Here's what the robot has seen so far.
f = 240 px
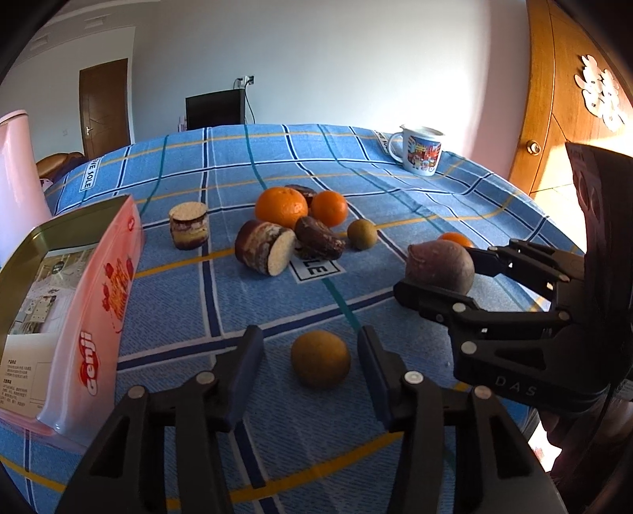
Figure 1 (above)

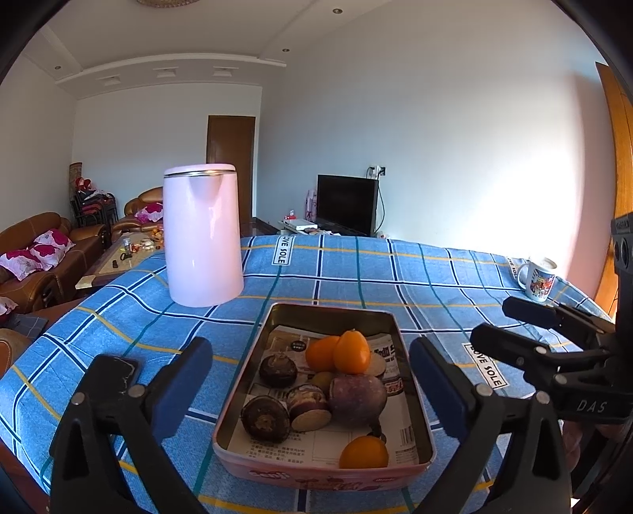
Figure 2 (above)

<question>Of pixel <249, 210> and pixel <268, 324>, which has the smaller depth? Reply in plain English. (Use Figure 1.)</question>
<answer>Of pixel <249, 210> and pixel <268, 324>, the one in front from the camera's view is pixel <268, 324>.</answer>
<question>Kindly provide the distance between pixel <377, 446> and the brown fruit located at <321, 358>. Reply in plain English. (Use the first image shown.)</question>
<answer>The straight-line distance between pixel <377, 446> and the brown fruit located at <321, 358> is 4.9 centimetres.</answer>
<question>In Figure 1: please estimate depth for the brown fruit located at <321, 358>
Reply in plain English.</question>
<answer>The depth of the brown fruit located at <321, 358> is 10.0 centimetres.</answer>
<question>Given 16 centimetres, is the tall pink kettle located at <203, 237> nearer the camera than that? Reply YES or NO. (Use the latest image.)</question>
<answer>NO.</answer>
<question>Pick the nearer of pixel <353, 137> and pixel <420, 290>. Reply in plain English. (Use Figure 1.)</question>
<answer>Of the two, pixel <353, 137> and pixel <420, 290>, the one nearest the camera is pixel <420, 290>.</answer>
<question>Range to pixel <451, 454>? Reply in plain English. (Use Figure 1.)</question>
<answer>The depth of pixel <451, 454> is 7.4 centimetres.</answer>
